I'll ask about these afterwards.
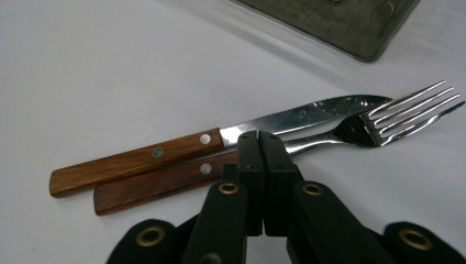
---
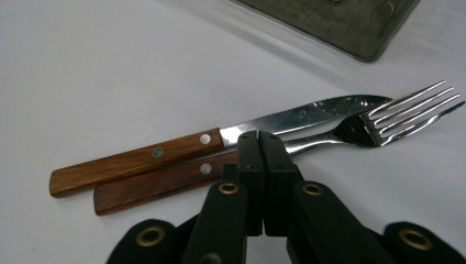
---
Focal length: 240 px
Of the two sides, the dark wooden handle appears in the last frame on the left.
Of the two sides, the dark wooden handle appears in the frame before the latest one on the left.
